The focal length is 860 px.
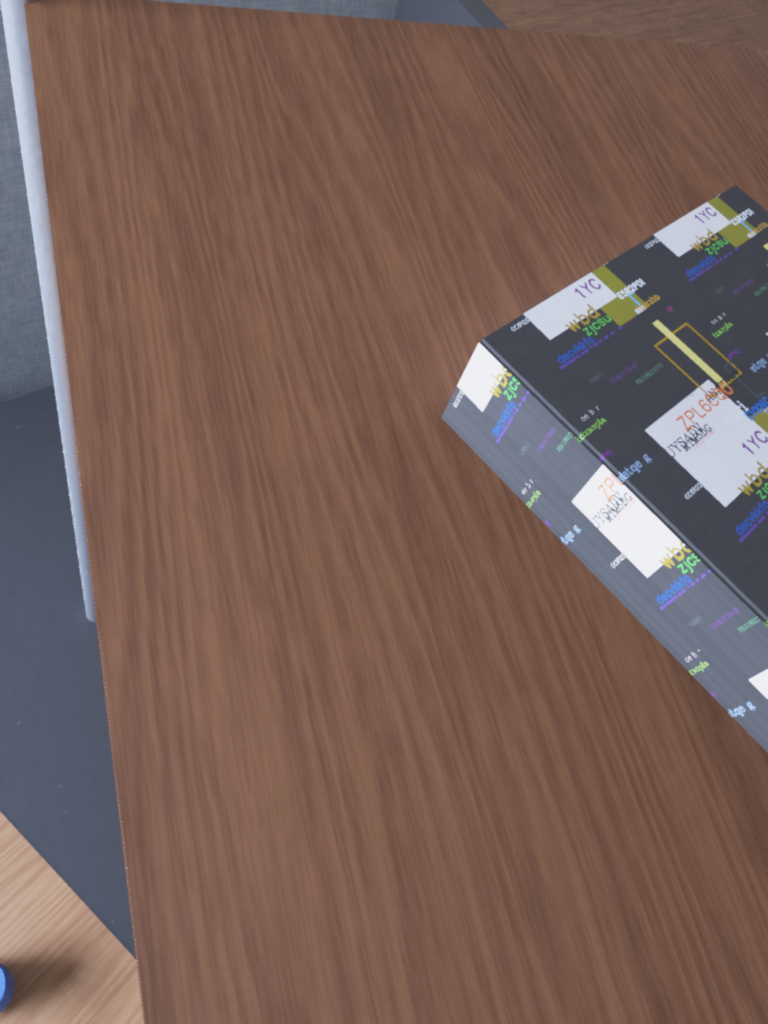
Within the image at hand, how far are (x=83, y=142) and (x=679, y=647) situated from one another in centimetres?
21.5

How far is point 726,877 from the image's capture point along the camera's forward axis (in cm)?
18.7

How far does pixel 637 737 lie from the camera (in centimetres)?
19.8

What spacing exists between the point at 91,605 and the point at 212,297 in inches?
19.62

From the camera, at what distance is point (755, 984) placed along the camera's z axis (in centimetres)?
17.7

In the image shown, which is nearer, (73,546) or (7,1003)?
(7,1003)

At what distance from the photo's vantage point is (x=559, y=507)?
0.703 ft

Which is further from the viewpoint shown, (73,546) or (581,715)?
(73,546)

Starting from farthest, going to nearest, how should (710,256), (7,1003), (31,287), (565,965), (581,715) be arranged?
(31,287), (7,1003), (710,256), (581,715), (565,965)

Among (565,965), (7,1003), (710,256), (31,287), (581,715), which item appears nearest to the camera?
(565,965)

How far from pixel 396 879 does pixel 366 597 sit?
0.199ft

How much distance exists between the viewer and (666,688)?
0.678 feet

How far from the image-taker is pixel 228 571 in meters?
0.19

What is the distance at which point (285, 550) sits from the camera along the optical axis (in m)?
0.20

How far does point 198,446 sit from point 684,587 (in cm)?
11.9

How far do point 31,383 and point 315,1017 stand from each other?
2.454 feet

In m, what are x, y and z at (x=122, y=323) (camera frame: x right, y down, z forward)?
(-0.067, -0.048, 0.221)

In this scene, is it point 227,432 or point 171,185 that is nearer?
point 227,432

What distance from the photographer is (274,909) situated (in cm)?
16.3

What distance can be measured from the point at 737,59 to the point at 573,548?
267mm

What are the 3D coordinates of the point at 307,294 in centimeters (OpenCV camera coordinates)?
(-2.1, -6.1, 24.1)

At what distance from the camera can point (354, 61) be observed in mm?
300

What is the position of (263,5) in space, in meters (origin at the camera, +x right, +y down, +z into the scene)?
(-0.085, -0.358, 0.611)
